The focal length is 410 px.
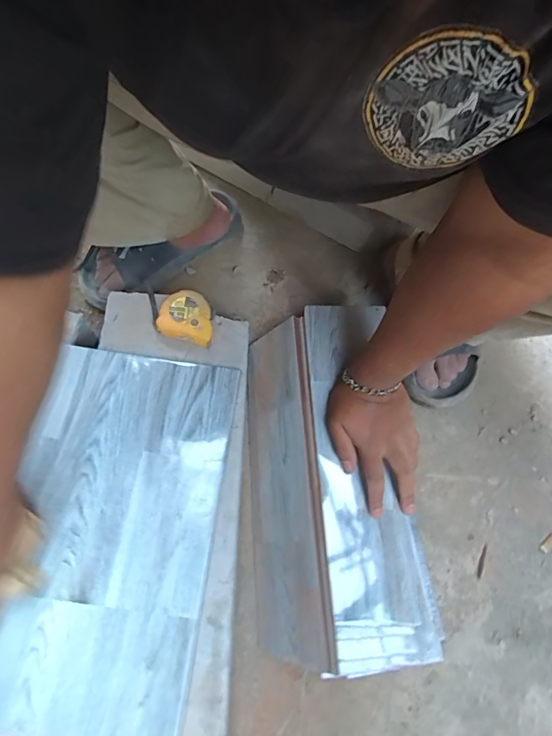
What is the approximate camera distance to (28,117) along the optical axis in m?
0.22

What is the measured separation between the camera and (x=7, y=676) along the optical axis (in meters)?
0.40

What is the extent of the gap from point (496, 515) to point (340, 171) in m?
0.50

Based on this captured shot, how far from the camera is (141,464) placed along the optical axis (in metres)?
0.48

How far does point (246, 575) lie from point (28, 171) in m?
0.49

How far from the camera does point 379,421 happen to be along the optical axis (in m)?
0.49

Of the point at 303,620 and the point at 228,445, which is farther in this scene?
the point at 228,445

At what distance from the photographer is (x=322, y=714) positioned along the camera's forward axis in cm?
47.1

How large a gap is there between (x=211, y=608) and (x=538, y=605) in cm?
42.1

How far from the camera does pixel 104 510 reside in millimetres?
458

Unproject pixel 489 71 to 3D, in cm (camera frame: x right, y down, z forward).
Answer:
(9.1, -12.6, 17.3)

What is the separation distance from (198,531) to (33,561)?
171mm

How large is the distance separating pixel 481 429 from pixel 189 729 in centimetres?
51.3

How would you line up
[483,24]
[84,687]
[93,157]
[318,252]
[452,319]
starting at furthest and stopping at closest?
[318,252]
[84,687]
[452,319]
[93,157]
[483,24]

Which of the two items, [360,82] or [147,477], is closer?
[360,82]

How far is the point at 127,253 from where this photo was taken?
23.62 inches

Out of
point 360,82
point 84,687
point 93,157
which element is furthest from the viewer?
point 84,687

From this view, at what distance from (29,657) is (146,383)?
301mm

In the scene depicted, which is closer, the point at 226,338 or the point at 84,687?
the point at 84,687

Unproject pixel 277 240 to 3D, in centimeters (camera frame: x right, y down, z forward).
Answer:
(0.3, -22.3, 70.9)

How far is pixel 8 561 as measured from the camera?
1.344 feet

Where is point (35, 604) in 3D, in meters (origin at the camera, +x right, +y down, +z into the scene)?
(-0.247, 0.243, 0.419)

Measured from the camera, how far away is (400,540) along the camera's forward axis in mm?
478
